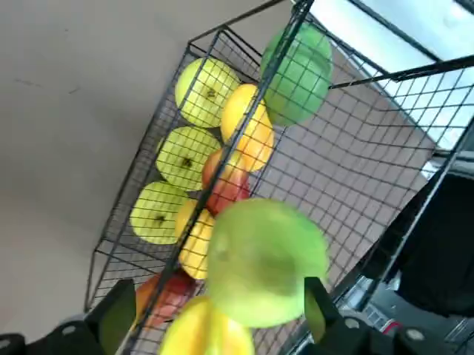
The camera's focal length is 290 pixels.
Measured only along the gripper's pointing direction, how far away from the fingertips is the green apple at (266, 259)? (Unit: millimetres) Roughly 11 mm ahead of the tips.
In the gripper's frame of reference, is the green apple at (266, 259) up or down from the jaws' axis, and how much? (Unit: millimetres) I'd say 7 mm up.
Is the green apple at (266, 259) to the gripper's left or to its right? That's right.
